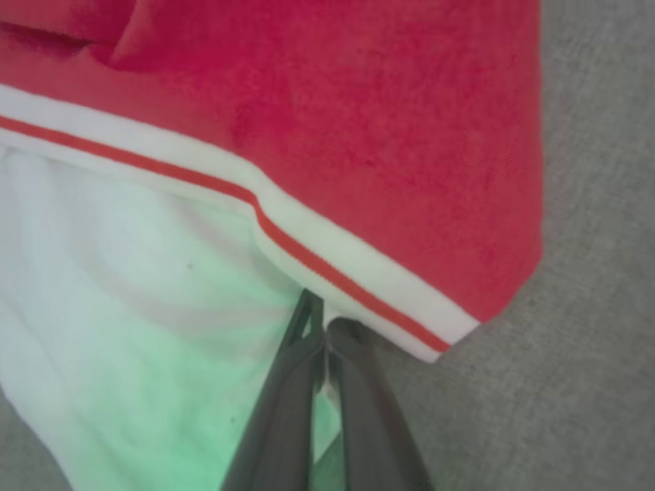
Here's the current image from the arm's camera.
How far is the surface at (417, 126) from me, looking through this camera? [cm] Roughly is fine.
Around 8 cm.

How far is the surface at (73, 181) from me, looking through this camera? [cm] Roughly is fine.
Around 11 cm.

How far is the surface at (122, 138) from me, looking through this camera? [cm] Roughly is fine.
Around 10 cm.

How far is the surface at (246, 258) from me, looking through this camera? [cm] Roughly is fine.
Around 10 cm.

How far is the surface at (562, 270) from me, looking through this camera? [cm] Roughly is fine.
Around 8 cm.

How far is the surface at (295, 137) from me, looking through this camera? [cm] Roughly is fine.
Around 9 cm.

